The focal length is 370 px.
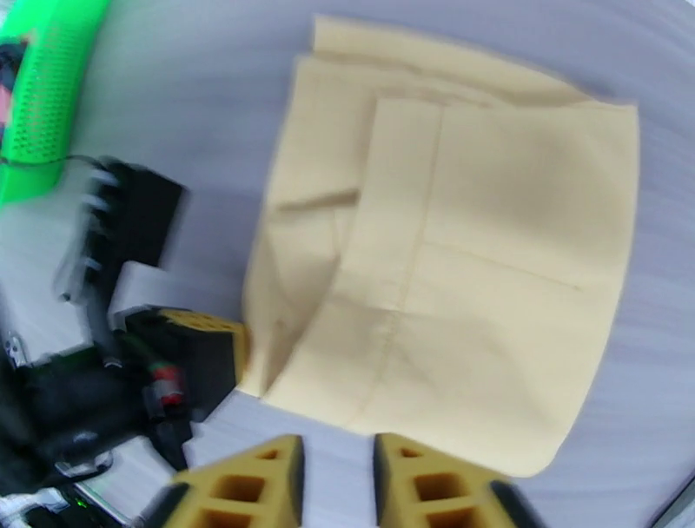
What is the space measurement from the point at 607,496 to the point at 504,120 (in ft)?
0.975

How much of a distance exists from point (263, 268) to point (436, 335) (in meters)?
0.116

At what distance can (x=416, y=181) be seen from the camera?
0.687 feet

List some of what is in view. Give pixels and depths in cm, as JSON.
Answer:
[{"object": "cloth", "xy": [486, 287], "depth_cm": 20.3}]

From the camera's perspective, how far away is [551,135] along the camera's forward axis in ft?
0.613

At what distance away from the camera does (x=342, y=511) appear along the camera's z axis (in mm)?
233

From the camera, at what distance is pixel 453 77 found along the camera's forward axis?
19.9cm

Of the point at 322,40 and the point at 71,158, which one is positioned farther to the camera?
the point at 71,158

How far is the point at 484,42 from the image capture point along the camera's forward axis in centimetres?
19.2

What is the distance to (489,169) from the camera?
199mm

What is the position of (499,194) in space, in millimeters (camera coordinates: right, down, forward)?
(91, -43, 198)

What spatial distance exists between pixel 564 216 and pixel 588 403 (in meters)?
0.125

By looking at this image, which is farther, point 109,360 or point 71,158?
point 71,158

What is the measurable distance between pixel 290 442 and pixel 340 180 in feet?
0.555

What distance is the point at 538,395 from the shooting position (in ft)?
0.645

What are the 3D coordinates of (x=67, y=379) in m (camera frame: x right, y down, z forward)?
(-0.126, 0.051, 0.121)

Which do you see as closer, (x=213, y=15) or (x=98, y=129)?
(x=213, y=15)

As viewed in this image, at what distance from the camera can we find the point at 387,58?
0.208 metres
